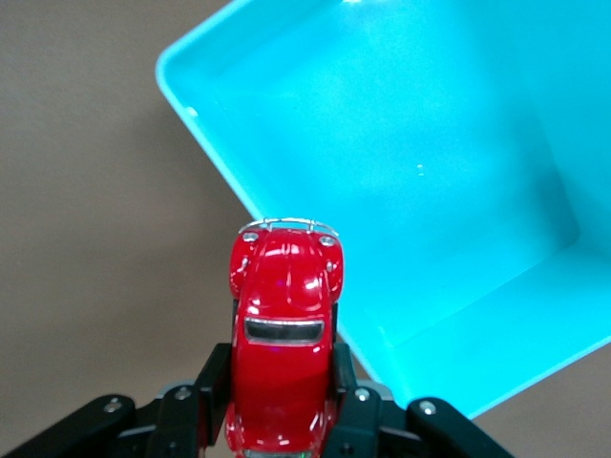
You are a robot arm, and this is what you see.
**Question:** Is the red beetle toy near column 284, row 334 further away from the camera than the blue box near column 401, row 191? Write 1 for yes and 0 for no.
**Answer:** 0

